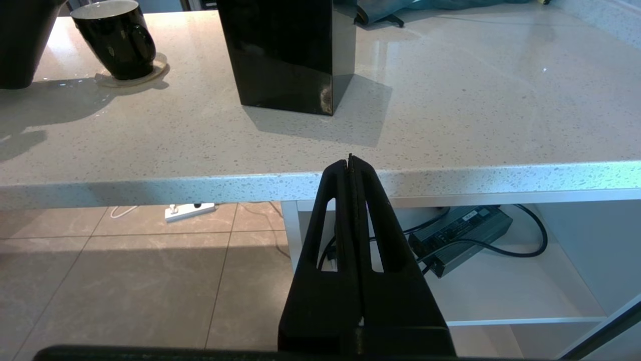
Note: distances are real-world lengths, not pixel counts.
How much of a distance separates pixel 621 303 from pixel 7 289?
1.965 m

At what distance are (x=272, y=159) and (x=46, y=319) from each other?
1.401 m

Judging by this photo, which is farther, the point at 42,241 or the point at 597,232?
the point at 42,241

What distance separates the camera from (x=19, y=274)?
132.9 cm

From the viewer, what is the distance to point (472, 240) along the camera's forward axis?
0.677m

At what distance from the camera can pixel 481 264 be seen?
0.695 m

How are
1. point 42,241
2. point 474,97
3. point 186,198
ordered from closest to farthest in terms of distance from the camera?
point 186,198 → point 474,97 → point 42,241

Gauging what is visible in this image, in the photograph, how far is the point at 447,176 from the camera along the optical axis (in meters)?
0.335

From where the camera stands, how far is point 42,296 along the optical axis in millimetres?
1250

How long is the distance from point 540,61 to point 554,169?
0.260 m

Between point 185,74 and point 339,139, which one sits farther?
point 185,74

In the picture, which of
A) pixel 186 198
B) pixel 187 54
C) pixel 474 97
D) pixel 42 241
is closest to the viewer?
pixel 186 198

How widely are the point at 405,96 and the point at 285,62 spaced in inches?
6.64

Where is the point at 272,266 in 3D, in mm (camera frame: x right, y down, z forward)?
(-211, 336, 1289)

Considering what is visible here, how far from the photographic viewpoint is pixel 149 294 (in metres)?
1.231

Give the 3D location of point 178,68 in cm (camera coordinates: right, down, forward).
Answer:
(-23.5, -18.1, 51.0)

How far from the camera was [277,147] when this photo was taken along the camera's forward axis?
361 mm

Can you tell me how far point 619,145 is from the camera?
34.5cm

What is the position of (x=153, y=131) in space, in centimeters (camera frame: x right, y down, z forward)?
(-21.0, -6.3, 39.2)

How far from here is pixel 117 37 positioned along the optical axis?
1.476 feet

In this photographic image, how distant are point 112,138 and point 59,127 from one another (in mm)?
89

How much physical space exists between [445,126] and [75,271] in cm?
157.8
